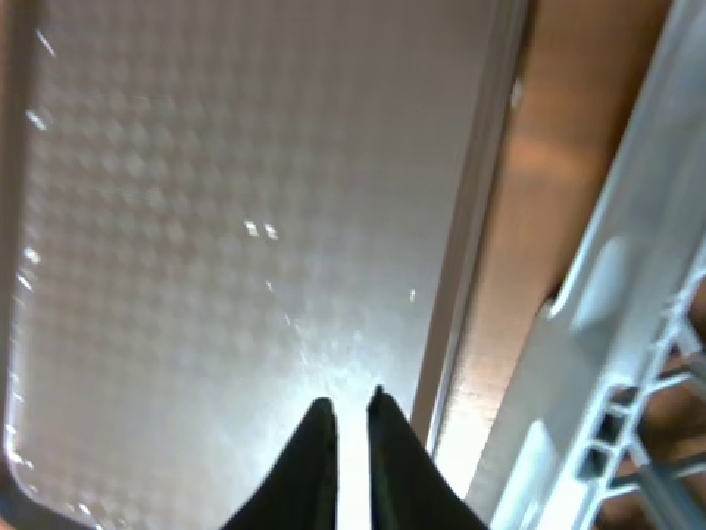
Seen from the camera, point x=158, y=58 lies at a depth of 10.7 inches.
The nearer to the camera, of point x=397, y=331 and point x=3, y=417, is point x=397, y=331.
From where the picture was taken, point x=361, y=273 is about 9.8 inches away.
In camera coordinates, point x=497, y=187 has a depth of 9.0 inches.
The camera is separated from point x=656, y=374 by 8.4 inches.
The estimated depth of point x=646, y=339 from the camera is 8.3 inches.
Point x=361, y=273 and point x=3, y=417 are 11.0 inches apart.
